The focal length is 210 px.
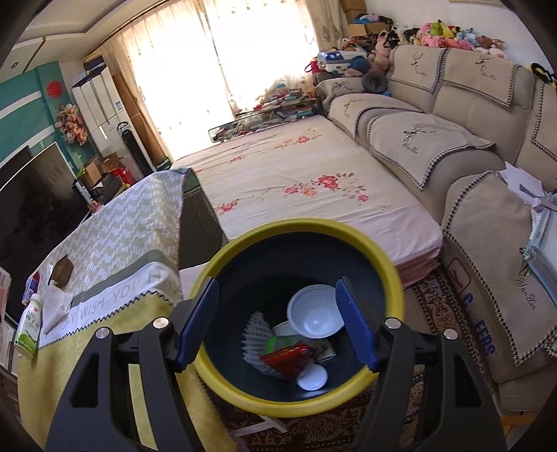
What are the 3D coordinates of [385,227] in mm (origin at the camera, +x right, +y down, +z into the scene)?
(459, -1, 816)

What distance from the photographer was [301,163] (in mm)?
1393

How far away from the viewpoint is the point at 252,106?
236.6 cm

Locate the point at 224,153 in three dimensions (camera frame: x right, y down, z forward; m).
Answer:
(-0.506, -0.716, 1.949)

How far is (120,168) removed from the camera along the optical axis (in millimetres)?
1847

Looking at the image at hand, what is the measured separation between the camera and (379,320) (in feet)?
0.268

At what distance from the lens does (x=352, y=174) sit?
115.1 cm

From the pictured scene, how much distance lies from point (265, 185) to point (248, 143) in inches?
35.38

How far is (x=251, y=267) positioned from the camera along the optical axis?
298 millimetres

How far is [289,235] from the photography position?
288 millimetres

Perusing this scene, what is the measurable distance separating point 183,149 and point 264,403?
9.726 feet

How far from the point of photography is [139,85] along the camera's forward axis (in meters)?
1.868

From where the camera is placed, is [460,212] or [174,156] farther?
[174,156]

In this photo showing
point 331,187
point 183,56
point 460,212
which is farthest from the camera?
point 183,56

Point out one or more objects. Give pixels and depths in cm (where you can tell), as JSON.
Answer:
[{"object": "white bowl", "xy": [315, 311], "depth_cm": 31.8}, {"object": "yellow-rimmed dark bin", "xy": [386, 268], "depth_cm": 19.6}, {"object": "floral mattress", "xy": [296, 181], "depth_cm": 123.6}, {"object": "white foam net", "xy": [256, 334]}, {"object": "beige sofa", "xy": [453, 146]}, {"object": "red wrapper", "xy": [289, 358], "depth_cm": 25.0}]

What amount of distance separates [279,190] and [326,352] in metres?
1.006

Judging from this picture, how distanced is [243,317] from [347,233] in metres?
0.201

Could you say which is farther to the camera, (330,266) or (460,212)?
(460,212)
